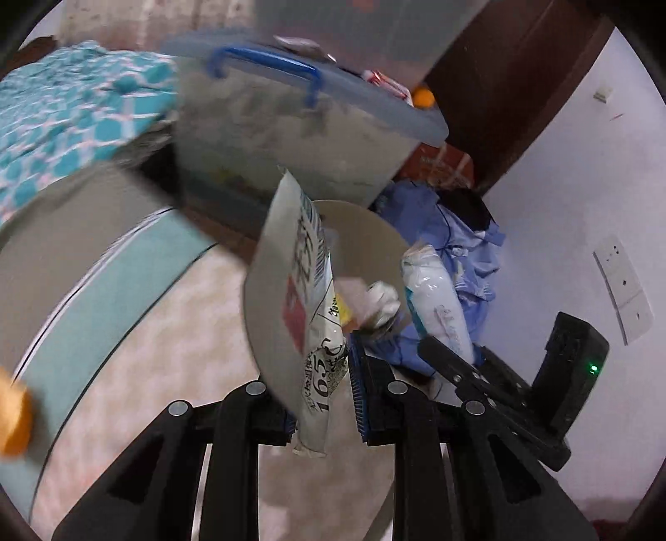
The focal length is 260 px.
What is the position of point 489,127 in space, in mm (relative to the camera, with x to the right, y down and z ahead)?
(738, -696, 834)

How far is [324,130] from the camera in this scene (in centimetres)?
29.9

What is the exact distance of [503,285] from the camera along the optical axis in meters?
0.669

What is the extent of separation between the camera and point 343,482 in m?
0.172

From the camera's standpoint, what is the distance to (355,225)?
40.0 centimetres

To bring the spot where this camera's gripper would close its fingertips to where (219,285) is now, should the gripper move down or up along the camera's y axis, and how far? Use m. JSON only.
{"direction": "up", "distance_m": 0.030}

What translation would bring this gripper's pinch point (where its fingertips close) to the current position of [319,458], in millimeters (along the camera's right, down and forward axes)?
(-6, 115, 49)

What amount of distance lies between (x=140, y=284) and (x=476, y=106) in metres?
1.301

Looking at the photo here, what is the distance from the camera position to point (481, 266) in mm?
683

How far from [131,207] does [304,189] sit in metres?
0.260

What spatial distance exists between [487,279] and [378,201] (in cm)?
41.5

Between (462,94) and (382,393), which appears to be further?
(462,94)

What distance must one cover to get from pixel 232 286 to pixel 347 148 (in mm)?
236

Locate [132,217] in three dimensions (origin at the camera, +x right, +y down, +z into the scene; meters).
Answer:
(-0.229, -0.075, 0.232)

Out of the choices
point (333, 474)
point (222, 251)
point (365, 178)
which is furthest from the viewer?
point (365, 178)

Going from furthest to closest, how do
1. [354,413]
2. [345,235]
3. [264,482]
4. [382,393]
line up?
[345,235], [354,413], [264,482], [382,393]

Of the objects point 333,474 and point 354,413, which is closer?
point 333,474

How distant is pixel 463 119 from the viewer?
0.861 metres

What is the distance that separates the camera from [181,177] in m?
0.456

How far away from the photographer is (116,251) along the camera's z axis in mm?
205

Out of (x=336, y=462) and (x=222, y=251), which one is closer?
(x=336, y=462)

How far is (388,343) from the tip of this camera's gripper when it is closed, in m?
0.444

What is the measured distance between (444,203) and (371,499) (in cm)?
82.1

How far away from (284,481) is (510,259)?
85.3 centimetres

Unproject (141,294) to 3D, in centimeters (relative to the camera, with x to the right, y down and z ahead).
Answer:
(-17.5, 1.3, 19.7)

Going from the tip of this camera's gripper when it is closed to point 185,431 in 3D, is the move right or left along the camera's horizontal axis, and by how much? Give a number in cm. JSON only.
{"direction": "left", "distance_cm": 4.1}

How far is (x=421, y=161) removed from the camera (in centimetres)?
91.2
